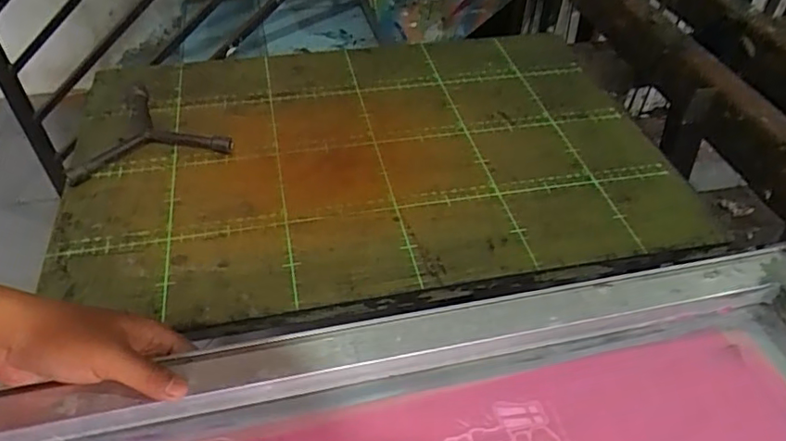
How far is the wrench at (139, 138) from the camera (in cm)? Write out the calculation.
Edge pixels: (66, 173), (231, 138)
Real size across the view ≈ 17.6 cm
Size in the image = √((231 - 66)² + (173 - 138)²) = 169 px
Focal length ≈ 560 px
Distance from the camera = focal length · real size / size in the image = 560 · 17.6 / 169 = 58.3 cm
